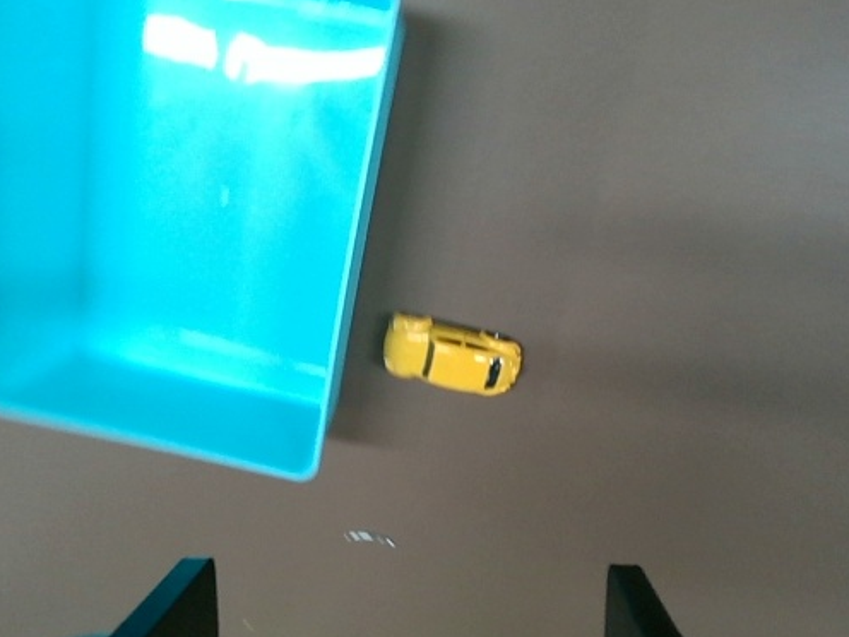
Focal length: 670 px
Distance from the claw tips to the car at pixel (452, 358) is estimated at 340 mm.
